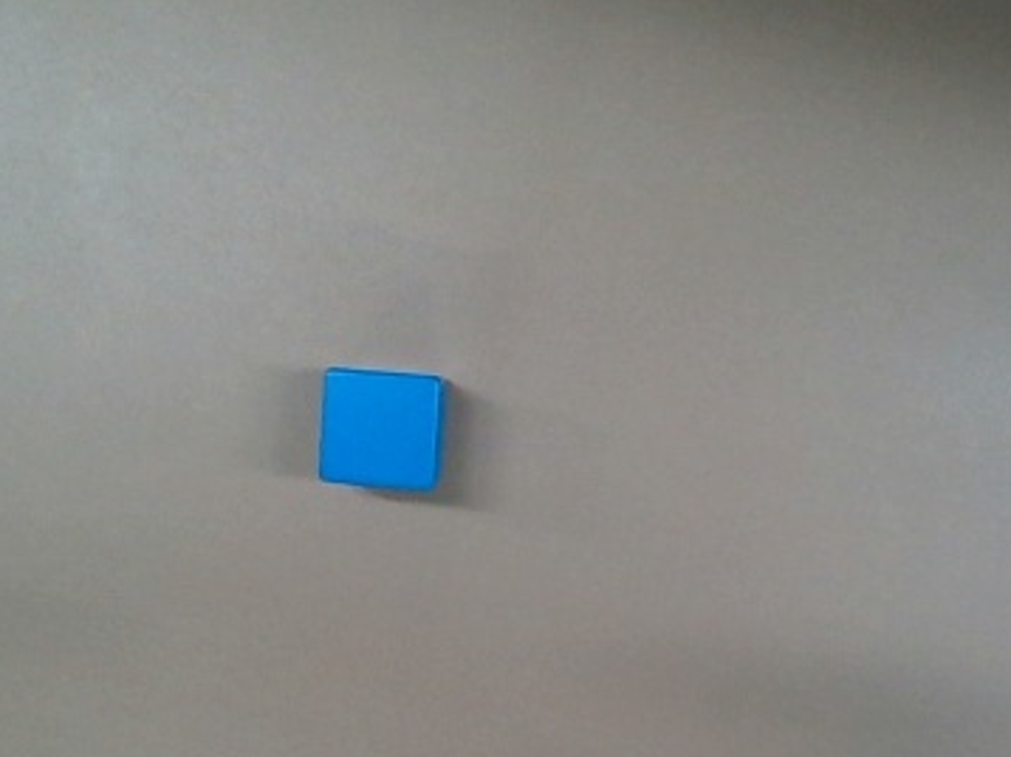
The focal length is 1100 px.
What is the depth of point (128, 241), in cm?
50.5
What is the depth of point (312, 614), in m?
0.526
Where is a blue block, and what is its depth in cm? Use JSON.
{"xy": [379, 413], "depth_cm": 46.4}
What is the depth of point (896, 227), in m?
0.507
